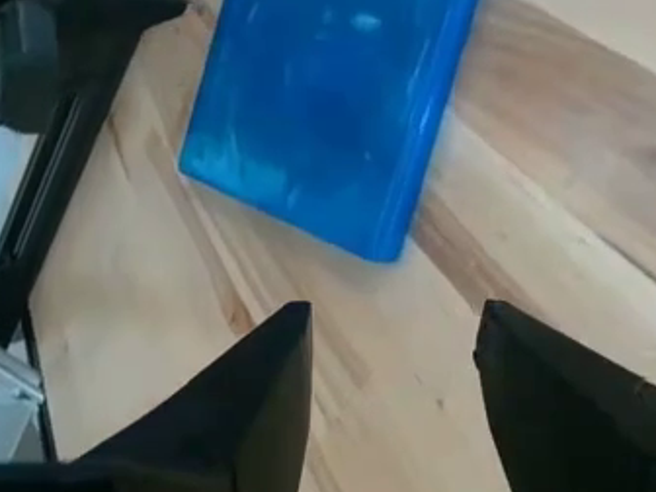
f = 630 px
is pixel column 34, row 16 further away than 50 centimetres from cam no
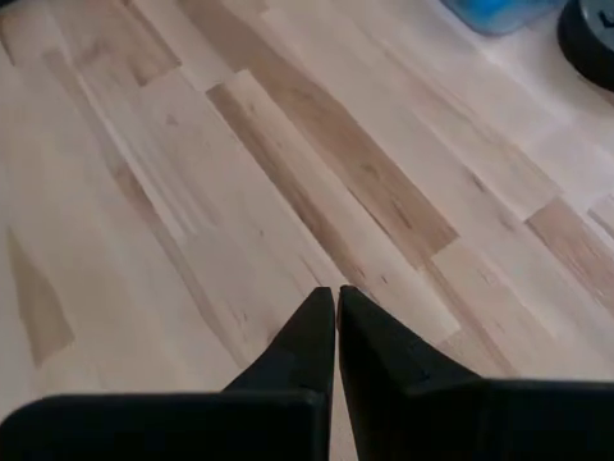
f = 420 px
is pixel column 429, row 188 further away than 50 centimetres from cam no
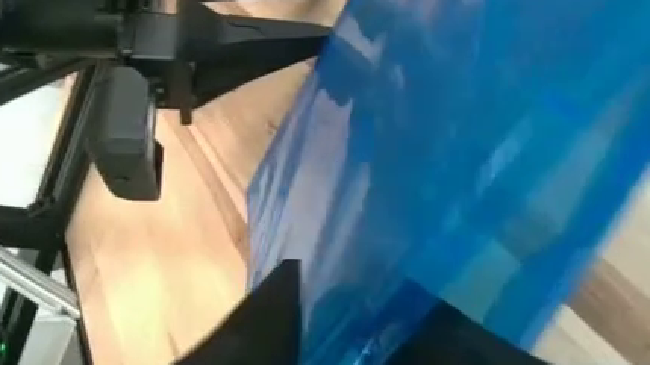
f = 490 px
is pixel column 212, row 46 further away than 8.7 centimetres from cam yes
